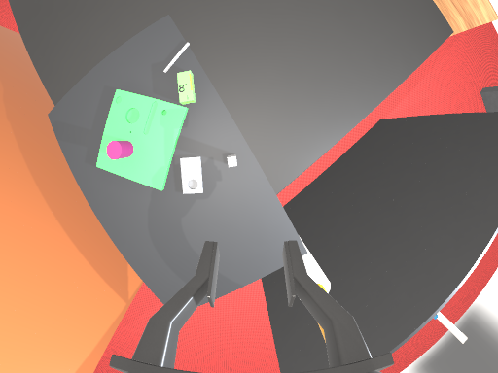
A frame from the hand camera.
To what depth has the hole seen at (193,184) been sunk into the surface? About 0.6 centimetres.
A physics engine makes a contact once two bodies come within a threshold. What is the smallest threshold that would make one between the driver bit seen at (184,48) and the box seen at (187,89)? About 3.1 centimetres.
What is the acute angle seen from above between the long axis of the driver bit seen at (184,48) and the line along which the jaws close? About 52 degrees.
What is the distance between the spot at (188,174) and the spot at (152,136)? About 10.9 centimetres.
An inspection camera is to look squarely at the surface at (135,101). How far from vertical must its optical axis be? About 0 degrees.
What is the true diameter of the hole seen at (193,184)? About 2.1 centimetres.
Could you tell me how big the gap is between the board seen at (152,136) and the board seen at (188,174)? About 1.8 centimetres.
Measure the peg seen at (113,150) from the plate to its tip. About 5.3 centimetres.
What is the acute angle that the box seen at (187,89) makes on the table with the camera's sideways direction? About 83 degrees.
